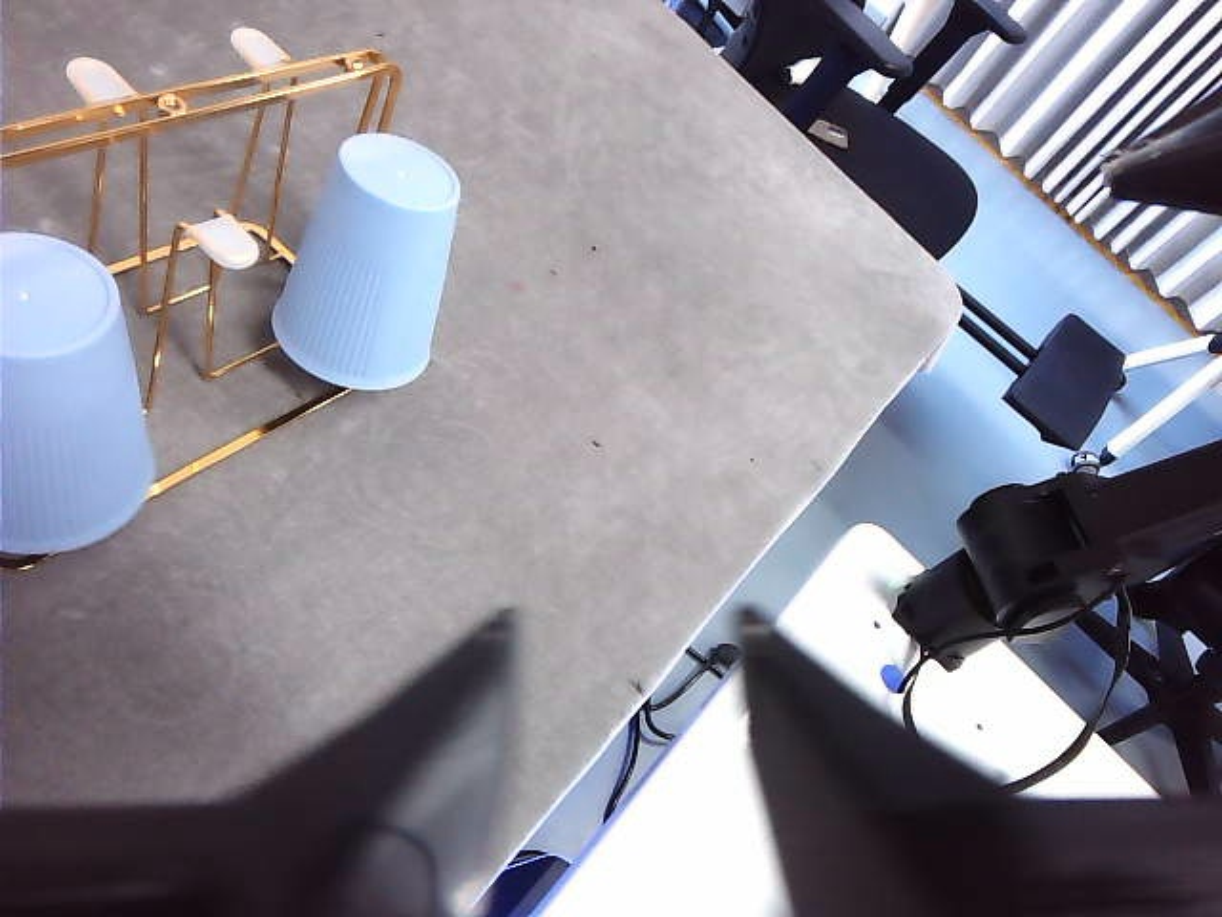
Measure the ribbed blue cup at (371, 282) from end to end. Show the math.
True size ~ 12.7 cm
Edges: (332, 382), (425, 148)
Apparent size = sqrt((425 - 332)**2 + (382 - 148)**2) = 252 px
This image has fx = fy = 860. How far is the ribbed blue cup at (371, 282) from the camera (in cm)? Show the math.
Distance from the camera = focal length * true size / apparent size = 860 * 12.7 / 252 = 43.3 cm
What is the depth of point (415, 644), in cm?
44.1
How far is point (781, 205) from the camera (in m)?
0.835
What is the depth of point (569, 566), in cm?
50.7
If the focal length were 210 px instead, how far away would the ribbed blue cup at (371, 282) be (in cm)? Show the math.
Distance from the camera = focal length * true size / apparent size = 210 * 12.7 / 252 = 10.6 cm
